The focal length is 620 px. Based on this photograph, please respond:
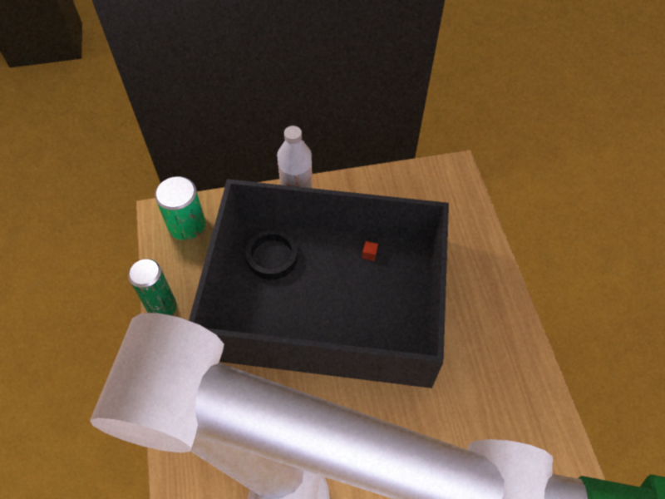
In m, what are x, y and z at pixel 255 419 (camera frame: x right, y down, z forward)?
(-0.066, 0.147, 0.533)

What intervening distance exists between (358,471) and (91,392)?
4.647ft

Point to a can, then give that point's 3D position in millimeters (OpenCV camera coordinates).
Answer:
(152, 287), at (-291, 61, 997)

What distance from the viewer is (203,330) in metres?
0.538

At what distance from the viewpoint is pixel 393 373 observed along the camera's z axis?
100.4 centimetres

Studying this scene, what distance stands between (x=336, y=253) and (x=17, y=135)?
5.414ft

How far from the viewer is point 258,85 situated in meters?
1.446

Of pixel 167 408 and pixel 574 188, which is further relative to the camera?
pixel 574 188

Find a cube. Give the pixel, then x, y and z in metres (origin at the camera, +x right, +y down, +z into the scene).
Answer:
(370,250), at (0.070, 0.002, 1.148)

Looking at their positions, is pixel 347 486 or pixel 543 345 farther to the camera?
pixel 543 345

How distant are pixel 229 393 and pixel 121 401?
0.089m

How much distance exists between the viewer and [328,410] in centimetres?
56.6

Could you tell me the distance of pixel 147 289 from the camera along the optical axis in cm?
99.7

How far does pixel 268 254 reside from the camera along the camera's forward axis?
3.836 ft

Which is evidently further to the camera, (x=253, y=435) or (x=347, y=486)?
(x=347, y=486)

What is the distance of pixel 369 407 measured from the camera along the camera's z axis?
1022 mm

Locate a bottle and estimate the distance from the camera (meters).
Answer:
(294, 160), 1.099 meters

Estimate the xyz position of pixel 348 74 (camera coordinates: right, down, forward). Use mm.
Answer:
(39, -418, 1473)

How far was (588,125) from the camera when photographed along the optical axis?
7.581ft

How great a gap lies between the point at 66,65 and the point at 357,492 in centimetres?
216.7
